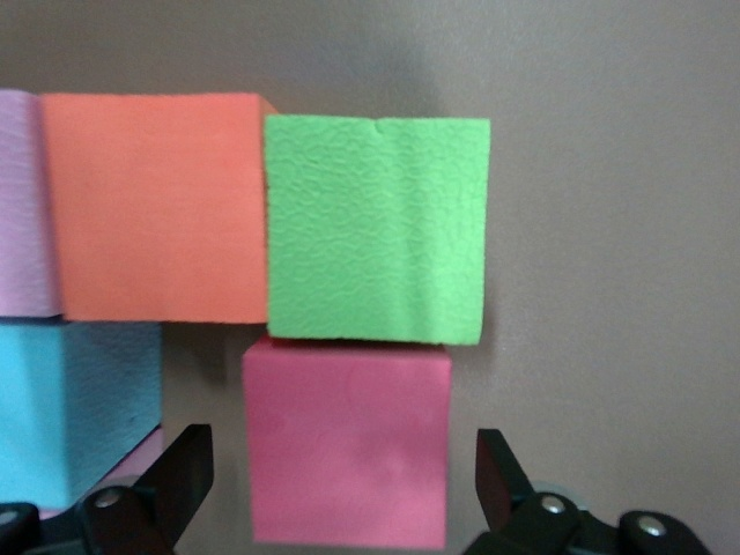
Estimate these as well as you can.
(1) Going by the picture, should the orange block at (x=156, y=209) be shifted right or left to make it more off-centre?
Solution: left
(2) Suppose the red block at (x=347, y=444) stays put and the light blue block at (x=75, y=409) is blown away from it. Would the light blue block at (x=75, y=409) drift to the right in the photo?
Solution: no
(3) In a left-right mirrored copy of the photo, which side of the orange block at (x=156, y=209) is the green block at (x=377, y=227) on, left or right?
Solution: left
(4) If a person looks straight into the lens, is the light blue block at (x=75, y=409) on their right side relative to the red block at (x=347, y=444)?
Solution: yes
